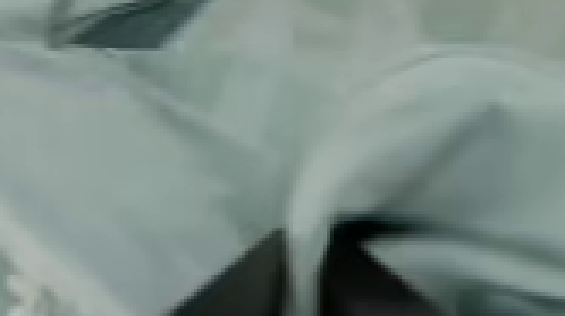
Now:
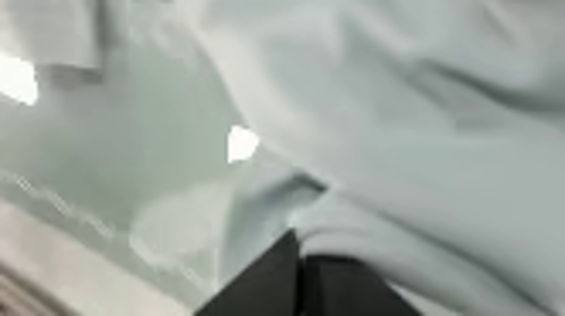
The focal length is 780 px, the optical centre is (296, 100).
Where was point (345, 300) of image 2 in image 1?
on the gripper
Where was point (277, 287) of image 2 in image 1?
on the gripper
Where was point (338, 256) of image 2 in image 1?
on the gripper
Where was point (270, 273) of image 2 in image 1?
on the gripper
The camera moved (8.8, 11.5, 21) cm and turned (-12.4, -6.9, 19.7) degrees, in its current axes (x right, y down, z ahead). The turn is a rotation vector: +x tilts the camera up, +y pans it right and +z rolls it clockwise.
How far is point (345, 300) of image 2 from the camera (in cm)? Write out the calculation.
Match in image 1: it moves with the camera, so can't triangulate
Depth by eye ≈ 14.9 cm
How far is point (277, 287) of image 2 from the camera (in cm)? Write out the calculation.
Match in image 1: it moves with the camera, so can't triangulate
Depth by eye ≈ 15.6 cm
